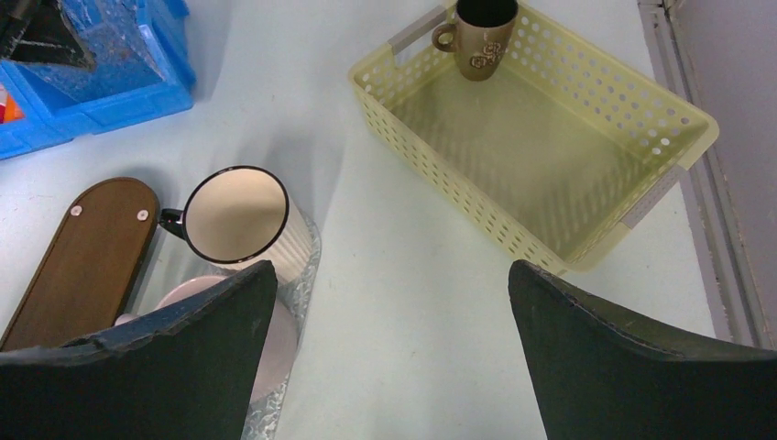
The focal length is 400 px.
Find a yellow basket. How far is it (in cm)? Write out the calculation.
Position in the image: (554, 146)
Edges: (450, 198), (588, 42)
Size in the image = sqrt((588 - 450)**2 + (198 - 42)**2) = 208 px
True size ~ 21.3 cm
Depth = focal length * true size / size in the image = 400 * 21.3 / 208 = 41.0 cm
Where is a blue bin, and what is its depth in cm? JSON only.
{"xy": [73, 101], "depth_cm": 46.2}
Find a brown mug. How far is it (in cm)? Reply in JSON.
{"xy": [481, 29], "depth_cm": 40.8}
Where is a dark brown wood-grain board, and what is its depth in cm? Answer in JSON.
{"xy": [73, 302], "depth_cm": 37.6}
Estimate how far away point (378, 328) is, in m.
0.37
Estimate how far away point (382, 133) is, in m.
0.44
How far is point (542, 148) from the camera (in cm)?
44.2
